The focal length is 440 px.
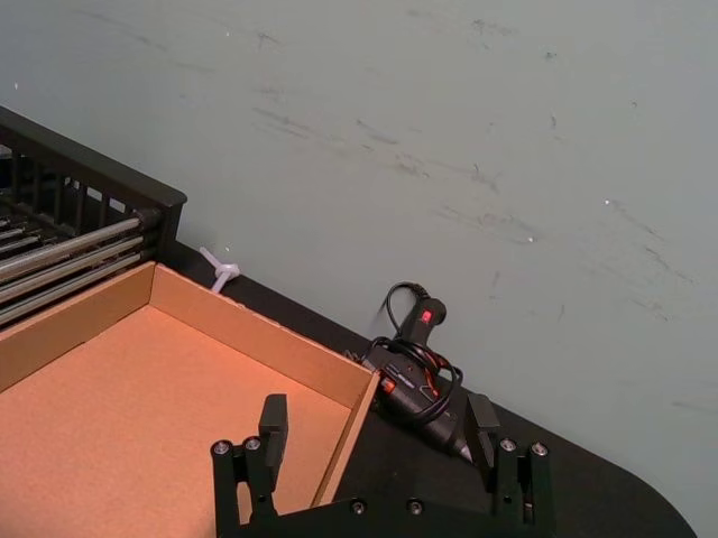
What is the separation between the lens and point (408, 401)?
0.333 metres

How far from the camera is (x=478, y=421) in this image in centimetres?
16.6

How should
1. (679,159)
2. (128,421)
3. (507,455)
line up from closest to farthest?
(507,455), (128,421), (679,159)

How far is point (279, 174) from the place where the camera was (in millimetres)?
416

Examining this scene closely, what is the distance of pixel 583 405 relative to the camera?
0.406 meters

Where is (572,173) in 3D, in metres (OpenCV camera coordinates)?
(0.165, -0.080, 0.343)

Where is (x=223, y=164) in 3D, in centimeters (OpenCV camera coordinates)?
(-13.5, -10.9, 43.1)

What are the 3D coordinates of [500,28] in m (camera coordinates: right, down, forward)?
(0.103, -0.183, 0.324)

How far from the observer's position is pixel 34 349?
0.263 m

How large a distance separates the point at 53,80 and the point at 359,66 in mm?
338

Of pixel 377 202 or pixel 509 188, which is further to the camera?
pixel 377 202

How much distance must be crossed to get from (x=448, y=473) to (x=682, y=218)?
26.1 centimetres

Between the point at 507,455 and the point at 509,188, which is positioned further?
the point at 509,188

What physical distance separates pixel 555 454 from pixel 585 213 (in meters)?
0.209

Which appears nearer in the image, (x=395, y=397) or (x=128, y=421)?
(x=128, y=421)

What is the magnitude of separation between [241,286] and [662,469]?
43.2cm

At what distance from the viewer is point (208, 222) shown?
459mm

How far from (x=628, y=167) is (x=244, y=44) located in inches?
13.09

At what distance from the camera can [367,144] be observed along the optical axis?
38.2 centimetres

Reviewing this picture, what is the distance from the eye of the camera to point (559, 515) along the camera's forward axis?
1.064ft

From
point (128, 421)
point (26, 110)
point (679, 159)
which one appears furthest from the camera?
point (26, 110)

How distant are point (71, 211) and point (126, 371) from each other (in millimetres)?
203

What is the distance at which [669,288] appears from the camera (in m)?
0.351
